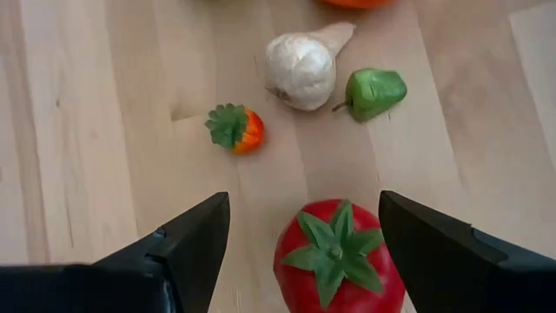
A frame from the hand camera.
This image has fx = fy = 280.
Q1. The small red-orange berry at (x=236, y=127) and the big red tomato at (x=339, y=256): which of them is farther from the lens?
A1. small red-orange berry

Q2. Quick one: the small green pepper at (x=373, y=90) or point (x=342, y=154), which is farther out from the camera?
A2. point (x=342, y=154)

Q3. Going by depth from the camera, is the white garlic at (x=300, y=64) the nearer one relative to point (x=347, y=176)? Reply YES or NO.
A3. YES

